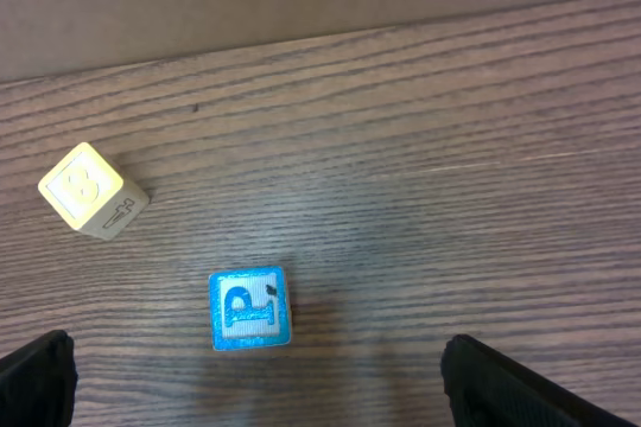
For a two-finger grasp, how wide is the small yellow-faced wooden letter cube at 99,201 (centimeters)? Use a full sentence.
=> The small yellow-faced wooden letter cube at 99,201 is approximately 4.1 cm in width.
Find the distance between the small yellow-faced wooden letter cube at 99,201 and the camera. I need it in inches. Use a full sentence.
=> The small yellow-faced wooden letter cube at 99,201 sits 6.5 in from the camera.
